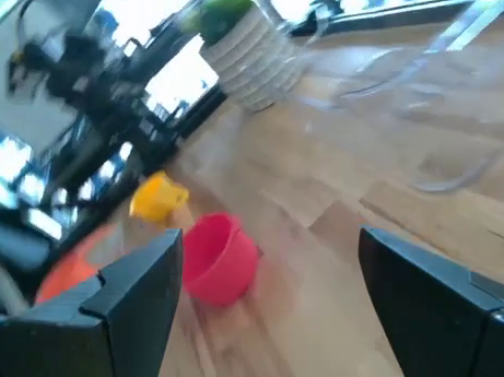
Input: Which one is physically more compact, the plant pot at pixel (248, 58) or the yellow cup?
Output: The yellow cup
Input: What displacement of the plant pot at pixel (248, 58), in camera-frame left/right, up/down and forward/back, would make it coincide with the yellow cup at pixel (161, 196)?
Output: 122 mm left / 197 mm down / 14 mm back
